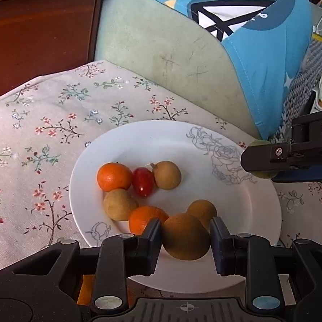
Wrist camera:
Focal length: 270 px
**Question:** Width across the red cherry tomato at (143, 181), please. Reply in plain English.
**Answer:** The real-world width of the red cherry tomato at (143, 181) is close to 2.1 centimeters.

